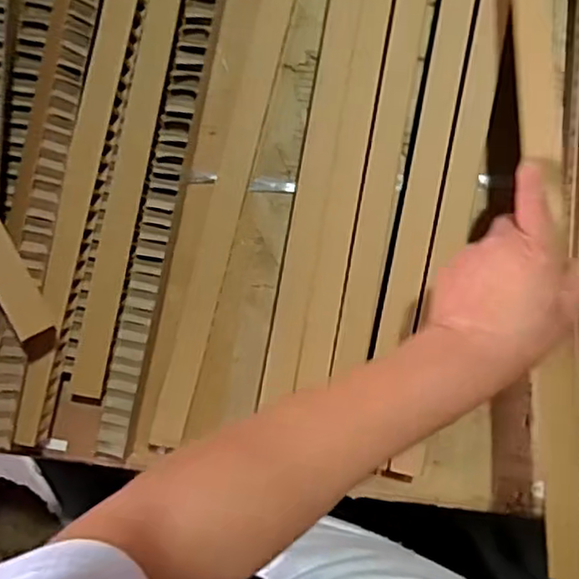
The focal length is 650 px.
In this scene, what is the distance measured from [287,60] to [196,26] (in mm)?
80

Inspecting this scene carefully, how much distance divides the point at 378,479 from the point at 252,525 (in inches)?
9.08

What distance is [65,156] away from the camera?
1.657ft

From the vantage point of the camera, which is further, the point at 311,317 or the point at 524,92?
the point at 311,317

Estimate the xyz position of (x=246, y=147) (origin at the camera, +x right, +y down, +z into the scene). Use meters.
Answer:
(-0.035, -0.117, 0.526)

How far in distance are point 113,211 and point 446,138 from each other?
275mm

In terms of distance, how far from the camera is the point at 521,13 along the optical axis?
1.520 feet

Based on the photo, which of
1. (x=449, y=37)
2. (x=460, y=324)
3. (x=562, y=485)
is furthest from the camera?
(x=449, y=37)

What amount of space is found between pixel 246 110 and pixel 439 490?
1.125 feet

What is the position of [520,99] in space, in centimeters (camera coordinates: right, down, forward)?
(16.9, -14.0, 46.1)

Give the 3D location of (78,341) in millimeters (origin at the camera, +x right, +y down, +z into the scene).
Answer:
(-166, 39, 527)

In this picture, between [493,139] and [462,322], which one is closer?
[462,322]

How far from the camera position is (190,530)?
308 mm

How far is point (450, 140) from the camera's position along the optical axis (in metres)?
0.511

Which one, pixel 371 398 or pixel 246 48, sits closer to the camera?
pixel 371 398

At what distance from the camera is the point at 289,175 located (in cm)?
53.9

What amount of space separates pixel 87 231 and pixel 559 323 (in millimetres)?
356

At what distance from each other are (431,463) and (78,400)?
0.292 meters

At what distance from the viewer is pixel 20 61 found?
0.522 meters

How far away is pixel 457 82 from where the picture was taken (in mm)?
509

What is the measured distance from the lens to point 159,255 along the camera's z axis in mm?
533

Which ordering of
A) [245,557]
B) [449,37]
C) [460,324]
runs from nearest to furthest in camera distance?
[245,557] < [460,324] < [449,37]

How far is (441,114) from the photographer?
51.1 centimetres
